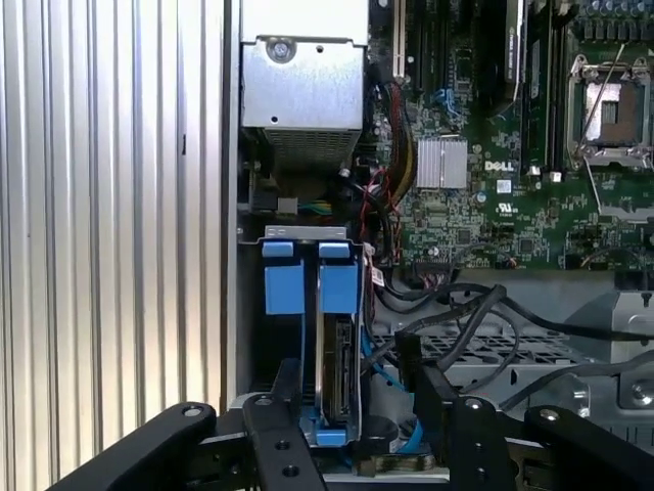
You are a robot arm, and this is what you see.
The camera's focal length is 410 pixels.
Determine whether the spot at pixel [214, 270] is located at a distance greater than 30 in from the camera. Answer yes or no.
No.
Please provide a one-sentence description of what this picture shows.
The picture shows a black robotic gripper positioned over the inside of an open computer, with a green circuit board, cables and blue plastic parts visible beside a ridged metallic surface.
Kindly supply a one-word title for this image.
Disassembly
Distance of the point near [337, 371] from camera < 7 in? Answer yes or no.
No.
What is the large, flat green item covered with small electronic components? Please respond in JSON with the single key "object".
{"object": "circuit board"}
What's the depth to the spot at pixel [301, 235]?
It's roughly 8.7 in from the lens.
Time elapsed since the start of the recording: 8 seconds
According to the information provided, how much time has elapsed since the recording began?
The elapsed time is 8 seconds.
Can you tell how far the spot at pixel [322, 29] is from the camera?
Its depth is about 8.2 in.
